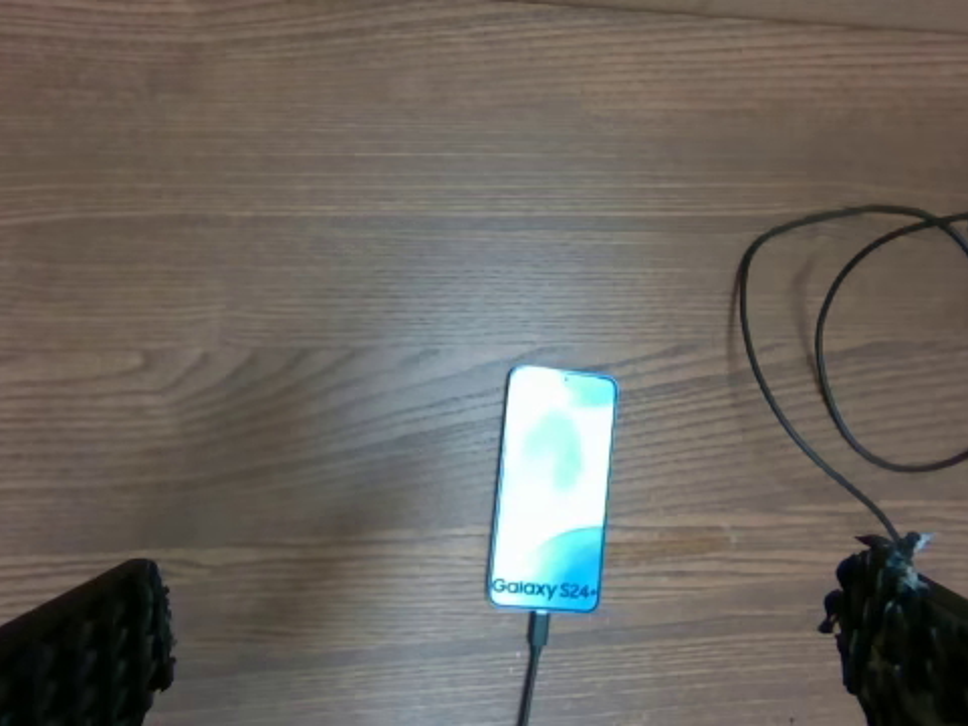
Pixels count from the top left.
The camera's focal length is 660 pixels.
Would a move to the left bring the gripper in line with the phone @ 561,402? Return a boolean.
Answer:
False
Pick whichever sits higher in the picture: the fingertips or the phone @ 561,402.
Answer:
The phone @ 561,402.
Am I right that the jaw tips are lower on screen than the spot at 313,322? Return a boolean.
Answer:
True.
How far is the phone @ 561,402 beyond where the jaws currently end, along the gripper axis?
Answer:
0.319 metres.
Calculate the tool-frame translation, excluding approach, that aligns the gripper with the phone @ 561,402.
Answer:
Right: 0.051 metres, down: 0.147 metres.
